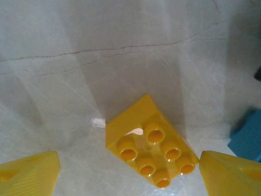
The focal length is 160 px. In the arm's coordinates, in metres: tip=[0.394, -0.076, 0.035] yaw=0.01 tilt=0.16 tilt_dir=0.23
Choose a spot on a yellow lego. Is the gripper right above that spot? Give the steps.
Yellow lego: at (148, 147)
Spot straight below the gripper: (129, 159)
Gap right in the picture ≈ 0.009 m
Gap up in the picture ≈ 0.012 m
Picture right, in the arm's axes = (cos(yaw), sin(yaw)) = (cos(0.01), sin(0.01)) = (1.000, 0.010)
Picture up, in the arm's axes = (-sin(yaw), cos(yaw)) = (-0.010, 1.000)
Move = gap right × picture right + gap up × picture up = 0.009 × (1.000, 0.010) + 0.012 × (-0.010, 1.000) = (0.009, 0.012) m
New position = tip + move = (0.394, -0.076) + (0.009, 0.012) = (0.403, -0.064) m
Distance to move = √(0.009² + 0.012²) = 0.015 m
Lined up (within 0.02 m)? 0.015 < 0.02, so yes
